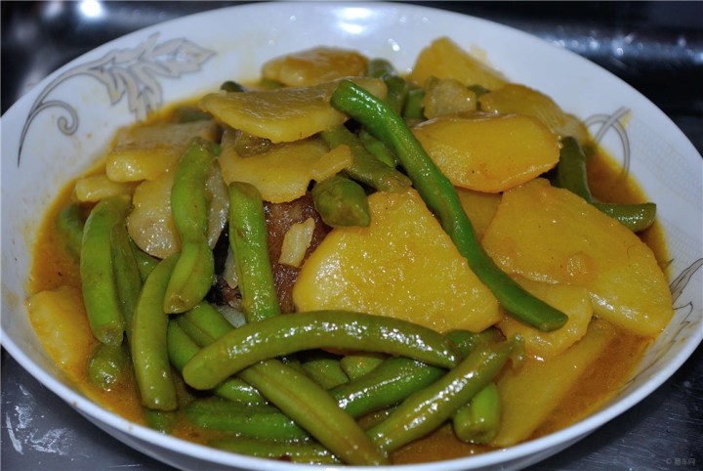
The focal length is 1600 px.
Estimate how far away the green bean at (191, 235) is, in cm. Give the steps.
Edges: (198, 139), (187, 311)
Real span ≈ 4.7 cm
Span in pixels = √((198 - 187)² + (311 - 139)²) = 172 px
Depth = focal length · real span / span in pixels = 1600 · 4.7 / 172 = 43.7 cm
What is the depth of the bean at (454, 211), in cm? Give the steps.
Edges: (342, 82), (551, 332)
Real span ≈ 9.0 cm
Span in pixels = √((551 - 342)² + (332 - 82)²) = 326 px
Depth = focal length · real span / span in pixels = 1600 · 9.0 / 326 = 44.2 cm
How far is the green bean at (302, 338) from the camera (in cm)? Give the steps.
Edges: (182, 375), (455, 350)
Real span ≈ 7.0 cm
Span in pixels = √((455 - 182)² + (375 - 350)²) = 274 px
Depth = focal length · real span / span in pixels = 1600 · 7.0 / 274 = 40.9 cm
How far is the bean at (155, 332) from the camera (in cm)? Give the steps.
Edges: (160, 261), (159, 411)
Real span ≈ 4.0 cm
Span in pixels = √((160 - 159)² + (411 - 261)²) = 150 px
Depth = focal length · real span / span in pixels = 1600 · 4.0 / 150 = 42.7 cm
